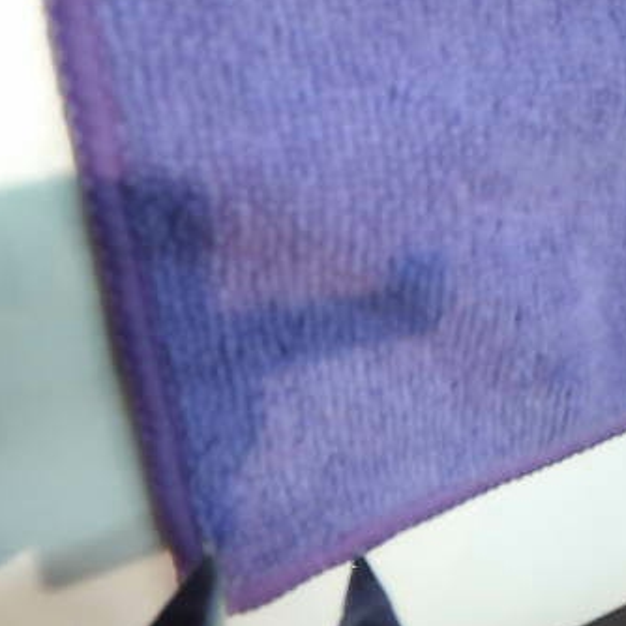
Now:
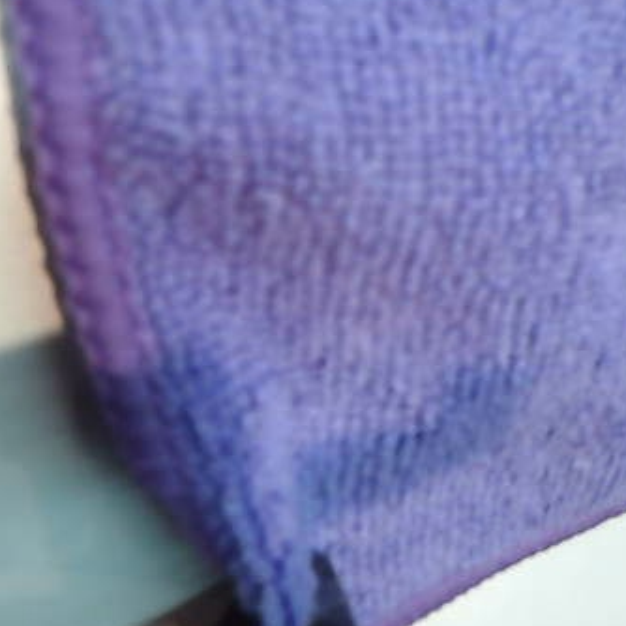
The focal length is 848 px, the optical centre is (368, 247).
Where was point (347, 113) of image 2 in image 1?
[286, 147]
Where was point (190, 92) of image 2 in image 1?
[177, 140]
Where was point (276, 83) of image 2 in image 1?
[234, 131]
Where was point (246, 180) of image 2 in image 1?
[222, 196]
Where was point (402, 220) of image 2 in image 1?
[338, 219]
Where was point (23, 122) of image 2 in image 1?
[76, 162]
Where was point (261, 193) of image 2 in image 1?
[234, 204]
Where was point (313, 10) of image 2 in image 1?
[259, 83]
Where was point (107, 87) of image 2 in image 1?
[126, 141]
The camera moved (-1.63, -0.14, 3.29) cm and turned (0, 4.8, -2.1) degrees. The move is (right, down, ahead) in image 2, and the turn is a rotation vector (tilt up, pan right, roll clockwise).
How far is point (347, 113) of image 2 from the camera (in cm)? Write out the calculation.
Same point in image 1: (286, 147)
Lens distortion: small
Without the rotation = (286, 147) rotated by (0, -4.8, 2.1) degrees = (217, 142)
Disparity in x = 217 - 347 = -130 px
Pixels from centre = 217 - 368 = -151 px
Depth = (focal length * move right - pixels from centre * move ahead) / disparity = (848 * (-1.63) - (-151) * 3.29) / (-130) = (-1382.24 - (-496.79)) / (-130) = -885.45 / (-130) = 6.8 cm
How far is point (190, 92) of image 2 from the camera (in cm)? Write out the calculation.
Same point in image 1: (177, 140)
Lens distortion: small
Without the rotation = (177, 140) rotated by (0, -4.8, 2.1) degrees = (105, 129)
Disparity in x = 105 - 190 = -85 px
Pixels from centre = 105 - 368 = -263 px
Depth = (focal length * move right - pixels from centre * move ahead) / disparity = (848 * (-1.63) - (-263) * 3.29) / (-85) = (-1382.24 - (-865.27)) / (-85) = -516.97 / (-85) = 6.1 cm
